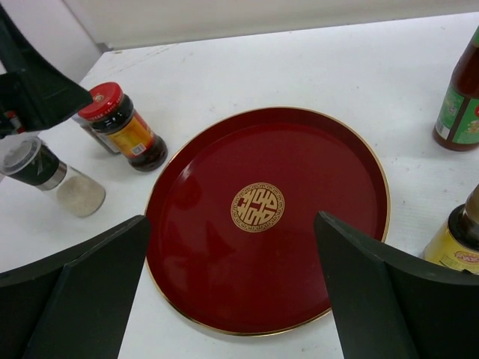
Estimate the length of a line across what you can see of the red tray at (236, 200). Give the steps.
Physical size ~ 29.5 cm
Edges: (187, 317), (337, 121)
Size in pixels = sqrt((337 - 187)**2 + (317 - 121)**2) = 247 px
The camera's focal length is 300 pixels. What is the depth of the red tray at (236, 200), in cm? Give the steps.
Distance = focal length * physical size / size in pixels = 300 * 29.5 / 247 = 35.8 cm
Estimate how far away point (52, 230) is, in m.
0.473
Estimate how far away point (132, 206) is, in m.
0.447
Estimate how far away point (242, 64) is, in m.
0.552
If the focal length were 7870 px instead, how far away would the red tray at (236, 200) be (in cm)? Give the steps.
Distance = focal length * physical size / size in pixels = 7870 * 29.5 / 247 = 939.9 cm
